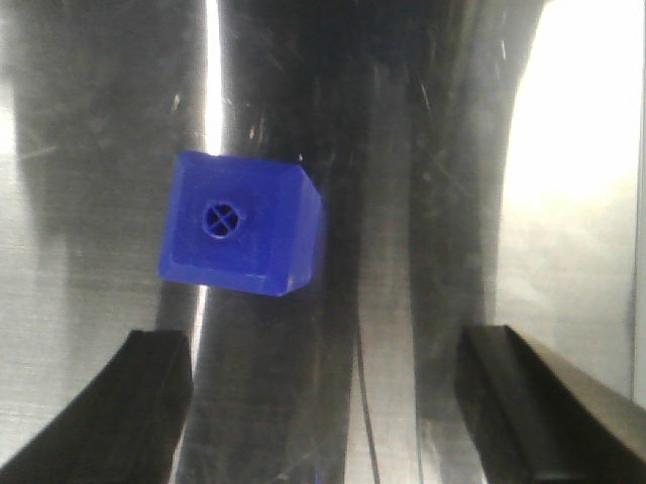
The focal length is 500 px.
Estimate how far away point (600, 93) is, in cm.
23.9
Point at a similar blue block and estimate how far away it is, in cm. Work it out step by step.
Position in the image: (243, 217)
Edge pixels: (232, 288), (251, 159)
Size in the image = √((251 - 232)² + (288 - 159)²) = 130 px
Actual size ≈ 4.5 cm
Depth = focal length × actual size / size in the image = 500 × 4.5 / 130 = 17.3 cm
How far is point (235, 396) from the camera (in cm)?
23.3
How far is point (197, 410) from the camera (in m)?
0.234
